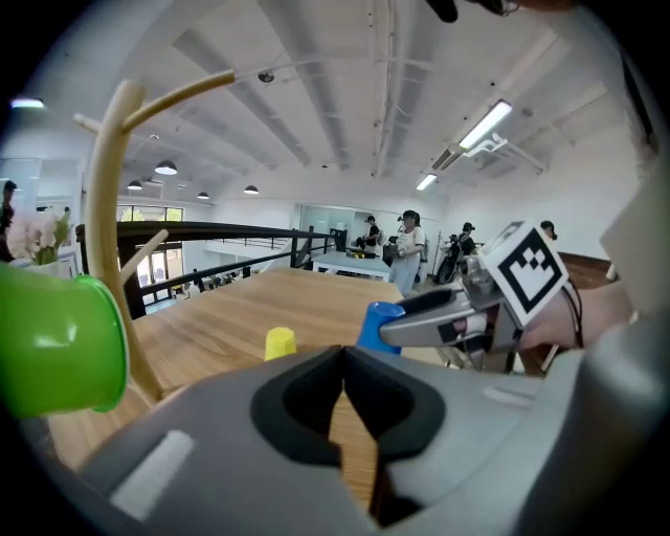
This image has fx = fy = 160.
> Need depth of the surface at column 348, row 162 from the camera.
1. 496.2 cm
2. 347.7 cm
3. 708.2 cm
1
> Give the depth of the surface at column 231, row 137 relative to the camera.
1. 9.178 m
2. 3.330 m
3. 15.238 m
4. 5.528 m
2
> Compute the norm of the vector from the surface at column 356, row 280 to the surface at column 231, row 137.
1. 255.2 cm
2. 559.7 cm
2
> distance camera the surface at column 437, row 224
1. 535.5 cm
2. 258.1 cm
1
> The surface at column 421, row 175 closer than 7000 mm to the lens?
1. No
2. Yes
2
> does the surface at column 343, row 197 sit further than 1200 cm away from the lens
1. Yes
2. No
2
